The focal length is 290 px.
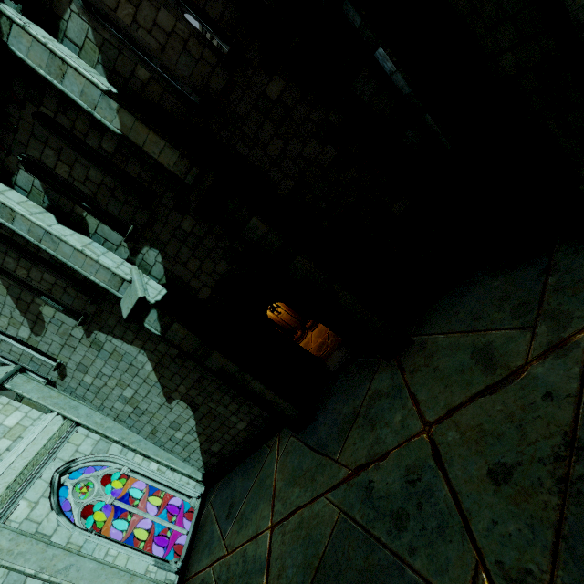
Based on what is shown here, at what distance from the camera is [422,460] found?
179 inches

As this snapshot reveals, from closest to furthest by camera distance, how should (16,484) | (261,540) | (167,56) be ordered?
(167,56) → (261,540) → (16,484)

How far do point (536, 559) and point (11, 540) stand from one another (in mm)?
9758

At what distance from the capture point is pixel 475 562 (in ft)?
10.9

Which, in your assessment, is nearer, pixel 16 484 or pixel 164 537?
pixel 16 484

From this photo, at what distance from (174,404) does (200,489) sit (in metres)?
3.50

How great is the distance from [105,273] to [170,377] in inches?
137

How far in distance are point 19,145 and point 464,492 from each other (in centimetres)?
995

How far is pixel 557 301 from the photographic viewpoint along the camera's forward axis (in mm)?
4348

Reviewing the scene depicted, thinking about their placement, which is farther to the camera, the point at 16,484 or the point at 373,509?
the point at 16,484

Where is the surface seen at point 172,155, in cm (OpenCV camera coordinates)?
(-227, -260, 555)

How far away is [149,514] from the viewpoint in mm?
8789

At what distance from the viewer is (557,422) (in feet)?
11.5

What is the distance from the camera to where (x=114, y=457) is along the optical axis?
9070 mm

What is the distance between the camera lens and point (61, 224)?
21.6ft

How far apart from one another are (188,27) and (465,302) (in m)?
7.11

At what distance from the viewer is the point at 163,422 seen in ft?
30.4

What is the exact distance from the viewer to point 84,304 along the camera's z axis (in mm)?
7703

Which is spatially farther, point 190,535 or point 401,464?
point 190,535

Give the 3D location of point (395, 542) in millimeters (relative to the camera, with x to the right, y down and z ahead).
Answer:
(1474, 3565, 4156)

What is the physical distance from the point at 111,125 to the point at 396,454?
776 cm

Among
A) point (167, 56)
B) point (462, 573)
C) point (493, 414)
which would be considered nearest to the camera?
point (462, 573)

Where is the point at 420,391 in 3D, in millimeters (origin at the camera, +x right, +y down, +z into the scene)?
(2358, 1838, 5371)
